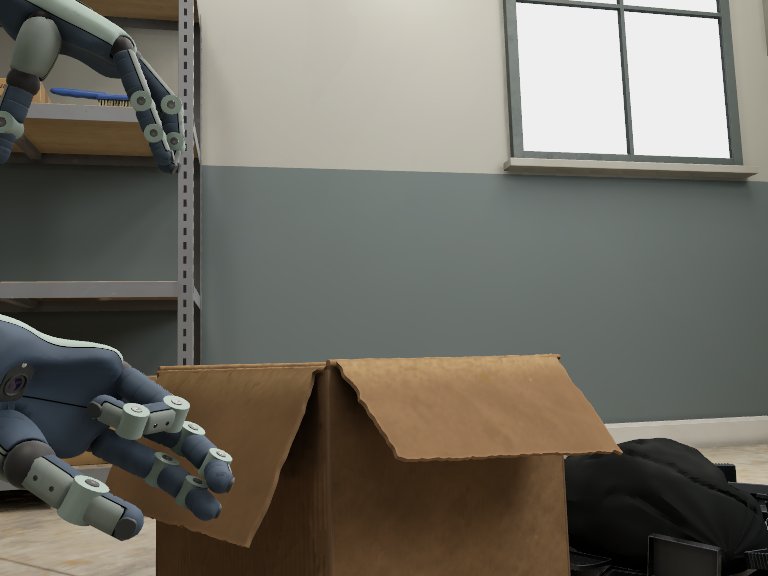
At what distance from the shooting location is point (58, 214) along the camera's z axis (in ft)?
7.075

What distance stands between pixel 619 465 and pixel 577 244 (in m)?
1.478

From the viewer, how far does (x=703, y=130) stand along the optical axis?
8.726 ft

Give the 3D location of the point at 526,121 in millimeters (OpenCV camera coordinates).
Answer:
(519, -606, 2511)

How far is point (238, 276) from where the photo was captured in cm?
224.7

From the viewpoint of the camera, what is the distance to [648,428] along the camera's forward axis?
246.5 cm

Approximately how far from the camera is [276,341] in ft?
7.376

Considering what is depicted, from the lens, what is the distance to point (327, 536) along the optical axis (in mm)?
648

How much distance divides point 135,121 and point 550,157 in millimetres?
1426

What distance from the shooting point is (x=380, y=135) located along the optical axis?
2.400m

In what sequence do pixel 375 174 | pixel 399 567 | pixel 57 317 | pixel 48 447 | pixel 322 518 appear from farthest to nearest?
pixel 375 174, pixel 57 317, pixel 399 567, pixel 322 518, pixel 48 447

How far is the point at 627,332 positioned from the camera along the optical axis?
2.506m

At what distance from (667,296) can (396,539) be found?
2.134 metres

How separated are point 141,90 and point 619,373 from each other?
7.611ft

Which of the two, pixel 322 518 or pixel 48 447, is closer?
pixel 48 447

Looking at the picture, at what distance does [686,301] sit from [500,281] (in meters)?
0.734

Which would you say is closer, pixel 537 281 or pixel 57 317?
pixel 57 317

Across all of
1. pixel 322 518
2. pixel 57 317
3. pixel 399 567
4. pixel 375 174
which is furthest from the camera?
pixel 375 174

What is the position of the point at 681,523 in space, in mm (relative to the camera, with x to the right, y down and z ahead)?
(443, 351, 1028)

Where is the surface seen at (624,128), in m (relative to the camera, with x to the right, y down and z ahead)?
(0.903, -0.599, 2.590)

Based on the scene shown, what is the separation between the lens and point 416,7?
2.483 m

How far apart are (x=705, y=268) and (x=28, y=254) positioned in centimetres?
235.7
